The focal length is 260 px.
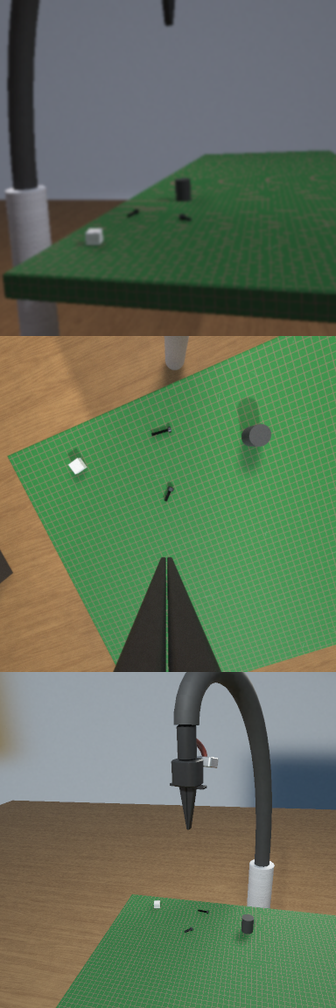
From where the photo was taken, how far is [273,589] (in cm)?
47.8

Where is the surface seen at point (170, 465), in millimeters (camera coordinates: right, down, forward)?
(4, -64, 430)

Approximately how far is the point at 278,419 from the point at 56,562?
1.382 metres

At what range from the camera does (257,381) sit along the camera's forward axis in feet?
1.322

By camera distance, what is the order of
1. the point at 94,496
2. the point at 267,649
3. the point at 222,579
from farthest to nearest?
the point at 267,649 → the point at 222,579 → the point at 94,496

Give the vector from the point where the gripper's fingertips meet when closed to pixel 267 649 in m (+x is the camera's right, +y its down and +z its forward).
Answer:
(0.190, 0.241, 0.356)

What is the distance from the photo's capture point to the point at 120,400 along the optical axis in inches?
49.76

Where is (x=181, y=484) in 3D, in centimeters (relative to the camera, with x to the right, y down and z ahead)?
(2.1, -3.3, 43.7)

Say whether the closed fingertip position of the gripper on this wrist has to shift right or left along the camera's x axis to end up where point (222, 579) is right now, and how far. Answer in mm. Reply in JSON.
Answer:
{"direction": "right", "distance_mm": 99}

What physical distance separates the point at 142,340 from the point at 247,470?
107.3 cm

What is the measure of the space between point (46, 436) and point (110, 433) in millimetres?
1046

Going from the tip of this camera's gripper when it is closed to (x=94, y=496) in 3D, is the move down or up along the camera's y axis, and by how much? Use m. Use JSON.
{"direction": "up", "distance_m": 0.048}

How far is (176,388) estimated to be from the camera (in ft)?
1.329

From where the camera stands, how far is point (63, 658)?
158.4 centimetres

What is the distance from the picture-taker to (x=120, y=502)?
444 millimetres

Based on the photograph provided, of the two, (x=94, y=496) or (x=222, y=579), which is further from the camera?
(x=222, y=579)

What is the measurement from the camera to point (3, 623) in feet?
5.035

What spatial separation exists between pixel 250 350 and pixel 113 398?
3.250 feet

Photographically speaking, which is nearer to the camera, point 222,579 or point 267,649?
point 222,579

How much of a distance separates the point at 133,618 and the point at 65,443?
33.8 centimetres

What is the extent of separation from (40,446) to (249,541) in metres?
0.384

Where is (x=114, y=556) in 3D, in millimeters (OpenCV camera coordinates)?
(-94, 93, 465)

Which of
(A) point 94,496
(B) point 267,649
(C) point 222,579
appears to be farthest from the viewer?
(B) point 267,649

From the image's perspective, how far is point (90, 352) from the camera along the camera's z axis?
1.219 m

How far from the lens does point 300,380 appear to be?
1.321ft
